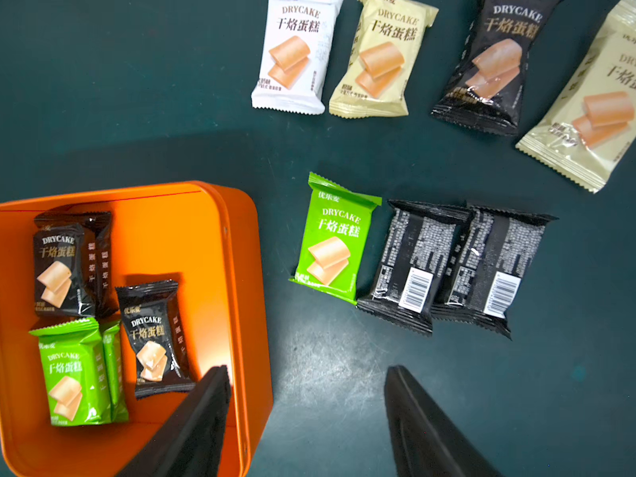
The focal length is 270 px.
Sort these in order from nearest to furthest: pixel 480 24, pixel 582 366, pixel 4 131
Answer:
1. pixel 480 24
2. pixel 582 366
3. pixel 4 131

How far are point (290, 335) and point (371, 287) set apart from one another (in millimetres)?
75

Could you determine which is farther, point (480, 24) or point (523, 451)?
point (523, 451)

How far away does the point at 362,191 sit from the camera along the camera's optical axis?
204 millimetres

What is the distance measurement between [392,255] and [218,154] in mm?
154

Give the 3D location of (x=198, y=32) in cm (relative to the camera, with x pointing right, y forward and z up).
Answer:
(-10.0, 21.2, 16.0)

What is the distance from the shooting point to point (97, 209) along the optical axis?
0.715 feet

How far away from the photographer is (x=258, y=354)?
193mm

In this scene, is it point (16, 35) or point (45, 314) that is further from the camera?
point (16, 35)

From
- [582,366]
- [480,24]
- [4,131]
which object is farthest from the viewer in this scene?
[4,131]

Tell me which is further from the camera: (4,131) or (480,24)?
(4,131)

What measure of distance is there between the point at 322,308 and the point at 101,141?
0.777 feet

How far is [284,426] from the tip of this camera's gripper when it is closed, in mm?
156

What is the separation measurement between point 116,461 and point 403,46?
13.55 inches

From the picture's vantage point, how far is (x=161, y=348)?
0.671 feet

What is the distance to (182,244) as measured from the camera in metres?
0.217

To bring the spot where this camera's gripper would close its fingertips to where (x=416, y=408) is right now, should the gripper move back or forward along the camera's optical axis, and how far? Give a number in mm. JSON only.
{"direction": "back", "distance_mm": 18}

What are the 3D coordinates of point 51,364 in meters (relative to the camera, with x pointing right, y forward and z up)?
(-0.212, 0.195, -0.093)

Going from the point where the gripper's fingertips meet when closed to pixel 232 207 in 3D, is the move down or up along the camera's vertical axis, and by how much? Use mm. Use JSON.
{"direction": "up", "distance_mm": 68}

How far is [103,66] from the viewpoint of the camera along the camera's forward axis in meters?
0.219

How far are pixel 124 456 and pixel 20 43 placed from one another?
1.153ft

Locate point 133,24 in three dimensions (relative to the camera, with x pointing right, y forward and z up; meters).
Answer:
(-0.160, 0.216, 0.173)

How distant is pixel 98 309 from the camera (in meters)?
0.205

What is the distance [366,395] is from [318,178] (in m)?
0.159

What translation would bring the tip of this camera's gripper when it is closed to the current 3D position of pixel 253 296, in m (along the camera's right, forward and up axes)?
(-0.040, 0.096, 0.010)

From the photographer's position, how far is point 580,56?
19.1 centimetres

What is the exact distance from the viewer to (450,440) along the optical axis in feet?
0.219
